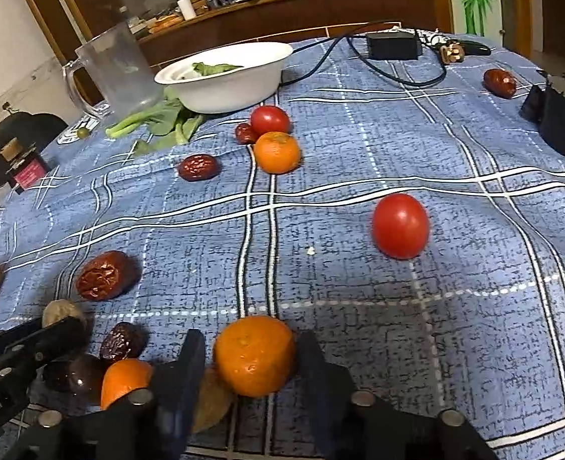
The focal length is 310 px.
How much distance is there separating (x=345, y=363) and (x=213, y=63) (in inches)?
14.21

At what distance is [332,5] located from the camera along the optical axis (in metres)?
0.65

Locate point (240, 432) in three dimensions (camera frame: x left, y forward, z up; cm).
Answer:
(1.6, 10.7, -8.4)

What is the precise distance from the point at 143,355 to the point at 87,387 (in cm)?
3.6

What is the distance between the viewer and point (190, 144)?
0.884ft

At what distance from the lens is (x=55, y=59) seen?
1131 millimetres

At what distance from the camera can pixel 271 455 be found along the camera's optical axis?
0.323ft

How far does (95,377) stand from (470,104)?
1.171ft

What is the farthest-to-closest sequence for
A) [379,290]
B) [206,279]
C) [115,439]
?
1. [206,279]
2. [379,290]
3. [115,439]

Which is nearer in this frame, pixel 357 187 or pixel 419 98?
pixel 357 187

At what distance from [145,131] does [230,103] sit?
0.443 ft

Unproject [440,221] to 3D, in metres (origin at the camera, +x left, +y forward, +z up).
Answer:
(-0.089, 0.157, 0.006)

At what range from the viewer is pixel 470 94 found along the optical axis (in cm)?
25.6

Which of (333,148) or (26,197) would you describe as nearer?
(333,148)

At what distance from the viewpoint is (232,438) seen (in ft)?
0.35

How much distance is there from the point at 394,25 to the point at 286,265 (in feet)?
2.67

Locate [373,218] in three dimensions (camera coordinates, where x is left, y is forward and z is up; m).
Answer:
(-0.045, 0.147, 0.006)

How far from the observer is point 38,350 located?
110mm

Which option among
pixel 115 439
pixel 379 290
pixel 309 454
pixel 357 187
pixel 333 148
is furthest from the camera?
pixel 333 148

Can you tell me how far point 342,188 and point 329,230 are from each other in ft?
0.12

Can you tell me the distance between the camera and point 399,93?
27.5 centimetres

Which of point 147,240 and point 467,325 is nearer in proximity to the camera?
point 467,325

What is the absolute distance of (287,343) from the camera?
112 millimetres
